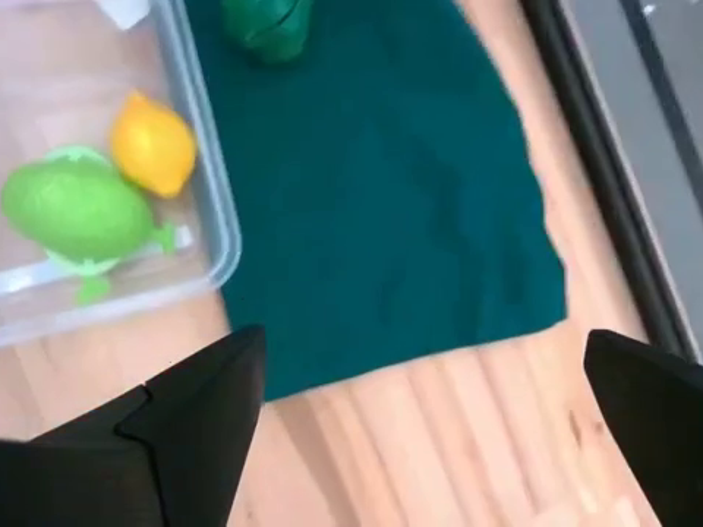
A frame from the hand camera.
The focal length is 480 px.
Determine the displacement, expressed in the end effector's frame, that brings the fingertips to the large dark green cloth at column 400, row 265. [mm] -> Right: 4 mm / down: 55 mm / forward: 201 mm.
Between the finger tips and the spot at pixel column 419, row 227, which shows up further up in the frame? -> The spot at pixel column 419, row 227.
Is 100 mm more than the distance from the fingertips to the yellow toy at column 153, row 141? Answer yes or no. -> No.
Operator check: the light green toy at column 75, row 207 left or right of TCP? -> Left.
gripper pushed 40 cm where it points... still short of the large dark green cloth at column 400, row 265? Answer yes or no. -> No.
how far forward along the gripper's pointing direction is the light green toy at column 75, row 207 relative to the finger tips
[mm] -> 132 mm.
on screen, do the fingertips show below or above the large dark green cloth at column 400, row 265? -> Below.
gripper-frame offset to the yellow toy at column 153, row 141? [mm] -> Left: 129 mm / up: 30 mm / forward: 162 mm.
